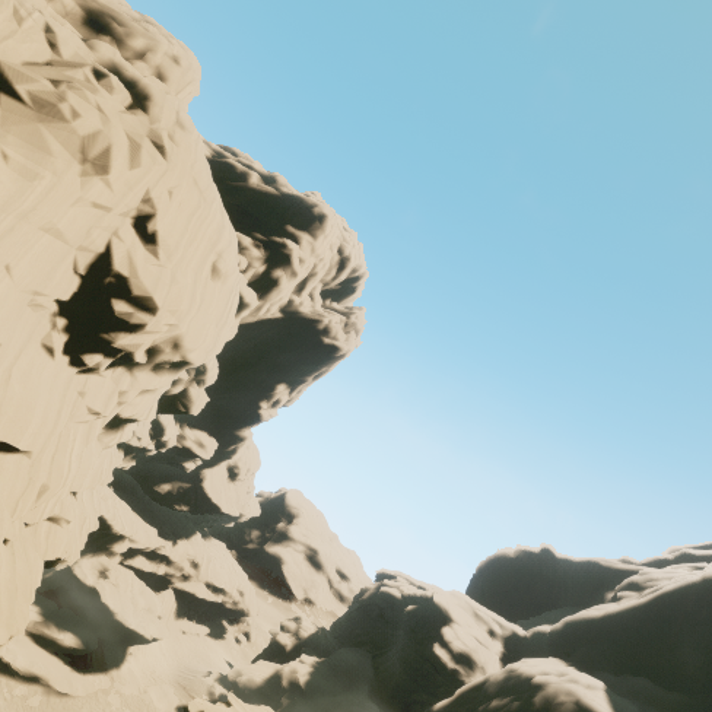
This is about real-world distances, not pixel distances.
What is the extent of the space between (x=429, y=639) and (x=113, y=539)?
96.7 ft

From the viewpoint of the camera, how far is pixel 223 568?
199 feet

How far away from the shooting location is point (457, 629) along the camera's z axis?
4121cm

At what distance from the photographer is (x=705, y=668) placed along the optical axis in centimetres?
3523

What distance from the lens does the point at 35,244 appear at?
1447cm

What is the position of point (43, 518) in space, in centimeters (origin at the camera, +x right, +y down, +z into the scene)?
(-1104, 573, 1632)

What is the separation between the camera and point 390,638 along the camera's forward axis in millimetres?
48885

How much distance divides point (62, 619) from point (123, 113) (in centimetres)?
3842

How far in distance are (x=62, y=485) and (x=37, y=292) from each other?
6791 millimetres

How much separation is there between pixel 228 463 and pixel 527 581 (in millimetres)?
43164

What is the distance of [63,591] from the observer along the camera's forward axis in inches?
1559

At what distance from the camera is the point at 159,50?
92.2 feet

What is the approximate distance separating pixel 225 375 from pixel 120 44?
30941mm

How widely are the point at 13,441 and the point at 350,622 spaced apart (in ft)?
158

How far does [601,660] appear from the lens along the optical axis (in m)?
37.8

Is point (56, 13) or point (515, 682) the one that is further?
point (515, 682)

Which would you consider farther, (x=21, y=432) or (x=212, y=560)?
(x=212, y=560)

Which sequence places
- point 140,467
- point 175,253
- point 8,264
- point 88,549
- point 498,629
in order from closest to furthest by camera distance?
1. point 8,264
2. point 175,253
3. point 88,549
4. point 498,629
5. point 140,467

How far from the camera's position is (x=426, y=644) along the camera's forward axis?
4043 centimetres

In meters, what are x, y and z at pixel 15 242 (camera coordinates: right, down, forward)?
(-10.03, -3.32, 13.63)

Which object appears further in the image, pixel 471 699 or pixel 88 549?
pixel 88 549

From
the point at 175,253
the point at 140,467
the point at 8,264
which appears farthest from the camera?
the point at 140,467

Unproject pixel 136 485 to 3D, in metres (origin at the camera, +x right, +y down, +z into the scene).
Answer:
(-28.30, 16.61, 59.72)
